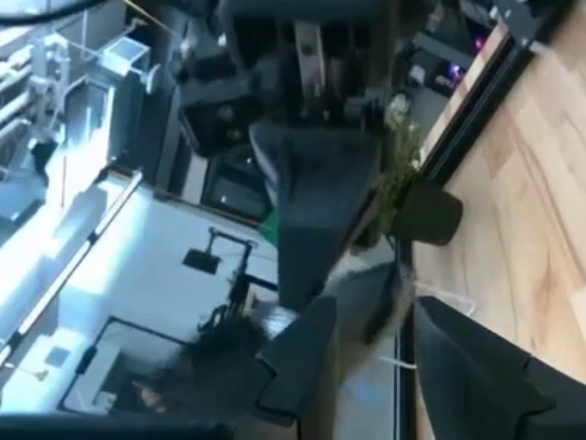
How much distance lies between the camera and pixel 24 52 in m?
3.551

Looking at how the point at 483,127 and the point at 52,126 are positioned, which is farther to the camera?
the point at 52,126

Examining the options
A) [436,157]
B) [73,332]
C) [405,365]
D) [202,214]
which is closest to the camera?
[405,365]

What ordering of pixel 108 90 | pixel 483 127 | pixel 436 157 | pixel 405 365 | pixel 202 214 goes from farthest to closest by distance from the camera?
pixel 202 214 → pixel 108 90 → pixel 436 157 → pixel 483 127 → pixel 405 365

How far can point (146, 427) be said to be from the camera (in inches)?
1.41

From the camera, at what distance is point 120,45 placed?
4.248 m

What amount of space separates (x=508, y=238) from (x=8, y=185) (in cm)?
387.1

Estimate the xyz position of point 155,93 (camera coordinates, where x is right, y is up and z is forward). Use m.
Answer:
(-1.194, 1.106, 4.366)

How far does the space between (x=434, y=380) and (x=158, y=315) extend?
13.430 feet

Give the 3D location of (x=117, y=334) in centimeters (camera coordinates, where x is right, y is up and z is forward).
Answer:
(-136.8, -90.1, 384.5)

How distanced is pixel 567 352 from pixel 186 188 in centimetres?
448.6

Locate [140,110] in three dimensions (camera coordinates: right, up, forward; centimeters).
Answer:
(-134.2, 97.6, 443.1)

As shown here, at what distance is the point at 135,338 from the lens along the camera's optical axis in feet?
12.617

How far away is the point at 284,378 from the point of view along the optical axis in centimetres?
6.7

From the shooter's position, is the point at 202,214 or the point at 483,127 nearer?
the point at 483,127

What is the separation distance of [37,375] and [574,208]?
4017 mm

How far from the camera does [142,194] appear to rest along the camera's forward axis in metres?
4.546

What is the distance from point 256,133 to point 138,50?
175.36 inches

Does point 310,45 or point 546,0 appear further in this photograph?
point 546,0

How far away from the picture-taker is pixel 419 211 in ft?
1.785

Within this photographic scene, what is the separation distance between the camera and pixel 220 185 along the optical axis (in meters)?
4.599

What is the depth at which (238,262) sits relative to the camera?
431.5 centimetres

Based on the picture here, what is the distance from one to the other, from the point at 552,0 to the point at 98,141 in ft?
13.767
